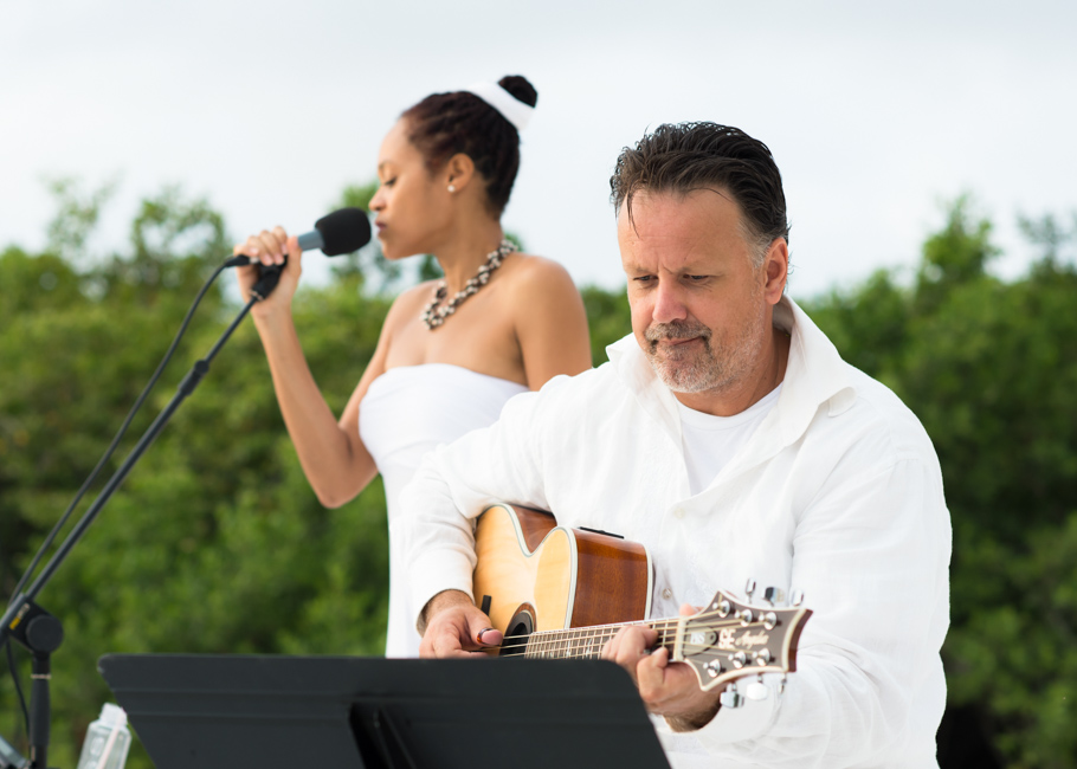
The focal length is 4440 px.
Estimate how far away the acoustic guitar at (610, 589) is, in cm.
487.9
